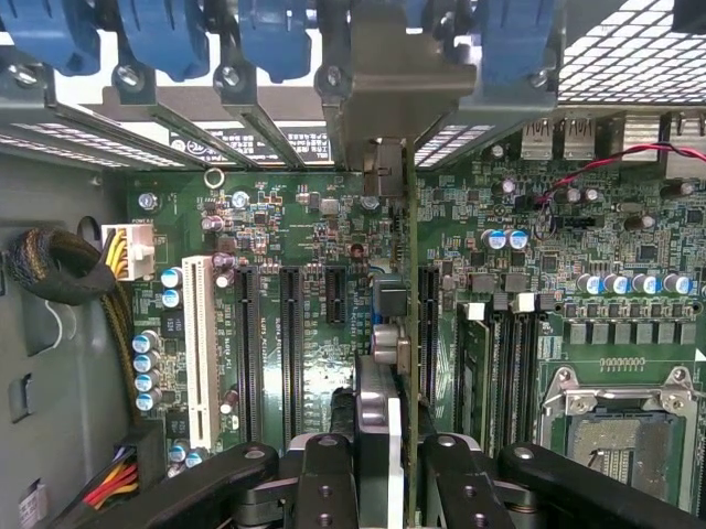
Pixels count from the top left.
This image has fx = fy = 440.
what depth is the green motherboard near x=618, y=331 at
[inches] The estimated depth of the green motherboard near x=618, y=331 from the camera is 7.7 inches.
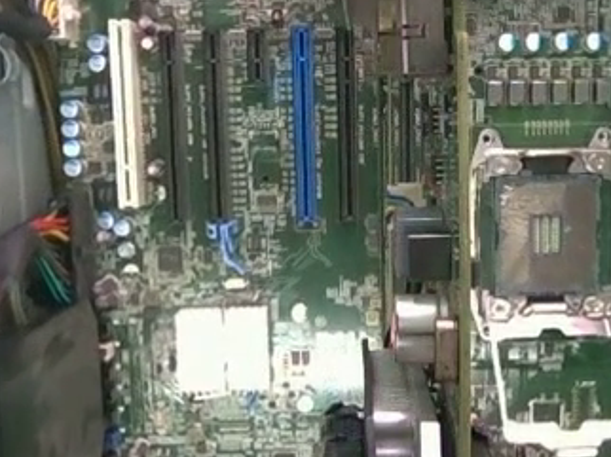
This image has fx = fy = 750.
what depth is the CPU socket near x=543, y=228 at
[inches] The estimated depth of the CPU socket near x=543, y=228 from the camera is 13.9 inches.
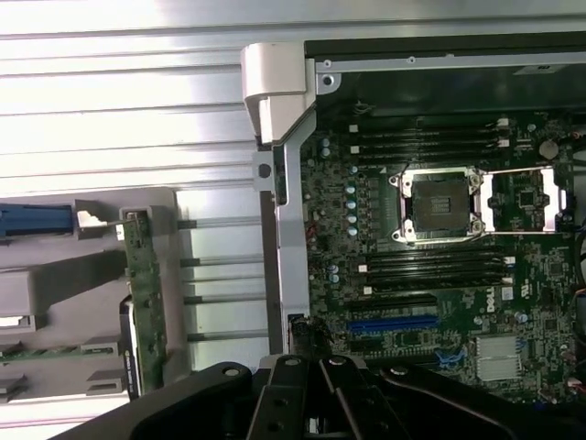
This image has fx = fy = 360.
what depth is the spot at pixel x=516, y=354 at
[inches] The estimated depth of the spot at pixel x=516, y=354 from the camera is 14.4 inches.
